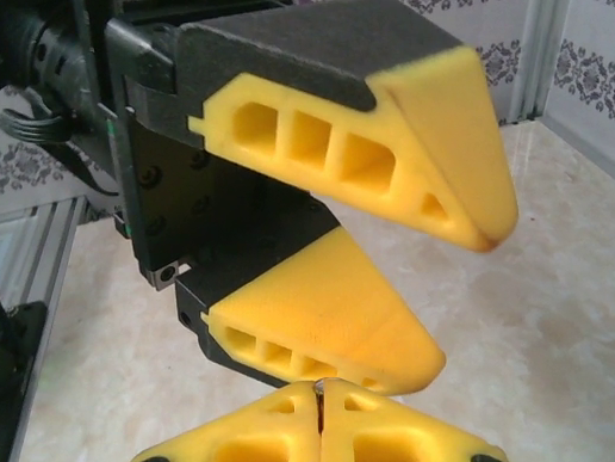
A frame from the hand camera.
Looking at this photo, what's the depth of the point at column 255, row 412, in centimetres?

7.7 cm

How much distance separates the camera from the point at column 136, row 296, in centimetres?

54.1 cm

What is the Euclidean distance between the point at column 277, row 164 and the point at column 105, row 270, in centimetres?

55.2 cm

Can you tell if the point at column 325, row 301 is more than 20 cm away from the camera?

no

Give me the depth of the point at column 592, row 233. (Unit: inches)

20.7 in

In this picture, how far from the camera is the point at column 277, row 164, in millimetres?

90 mm

